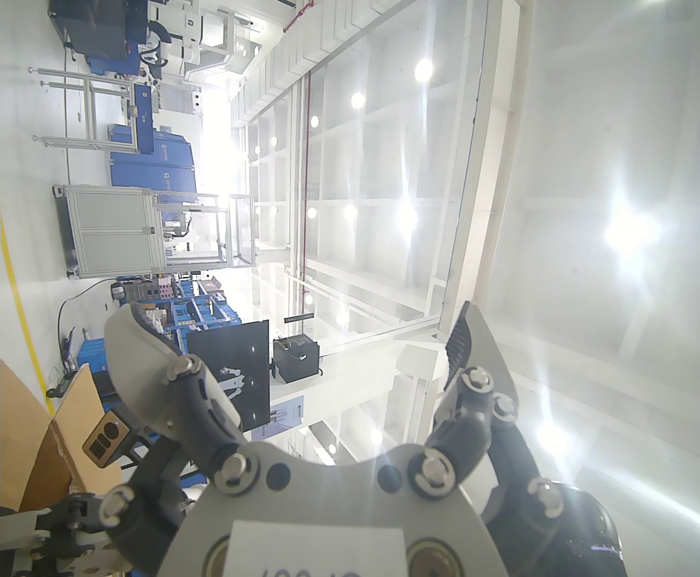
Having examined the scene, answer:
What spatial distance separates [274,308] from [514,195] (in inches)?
238.77

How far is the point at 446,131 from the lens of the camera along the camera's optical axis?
3.809 meters

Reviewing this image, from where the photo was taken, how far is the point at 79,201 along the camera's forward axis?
2.336 m

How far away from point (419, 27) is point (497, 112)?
200.3cm

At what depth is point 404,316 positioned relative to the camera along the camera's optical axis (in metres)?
5.558

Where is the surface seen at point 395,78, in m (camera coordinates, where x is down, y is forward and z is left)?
(-3.561, 4.190, -1.011)

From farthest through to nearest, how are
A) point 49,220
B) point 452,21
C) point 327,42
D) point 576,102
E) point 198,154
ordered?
1. point 198,154
2. point 327,42
3. point 452,21
4. point 576,102
5. point 49,220

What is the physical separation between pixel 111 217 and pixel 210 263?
1.030m

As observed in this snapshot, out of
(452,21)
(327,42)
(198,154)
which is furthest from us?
(198,154)

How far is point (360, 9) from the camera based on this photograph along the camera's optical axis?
3555mm

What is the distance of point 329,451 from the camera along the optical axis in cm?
642.0

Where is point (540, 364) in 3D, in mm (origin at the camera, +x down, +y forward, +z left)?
(987, 3483, -2829)

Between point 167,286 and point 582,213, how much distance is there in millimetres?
6300

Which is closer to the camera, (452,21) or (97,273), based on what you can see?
(97,273)

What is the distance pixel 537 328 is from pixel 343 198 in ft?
14.201

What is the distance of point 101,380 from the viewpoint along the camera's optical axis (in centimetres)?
201.2

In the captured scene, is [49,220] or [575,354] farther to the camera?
[575,354]

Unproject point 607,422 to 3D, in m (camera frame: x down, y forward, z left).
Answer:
(1.519, 2.798, -3.196)

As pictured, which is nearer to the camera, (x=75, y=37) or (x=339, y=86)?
(x=75, y=37)

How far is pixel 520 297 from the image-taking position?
3.645m

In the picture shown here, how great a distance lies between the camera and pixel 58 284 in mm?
2137

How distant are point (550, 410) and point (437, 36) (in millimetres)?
5466

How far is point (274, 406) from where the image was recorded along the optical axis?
120.58 inches
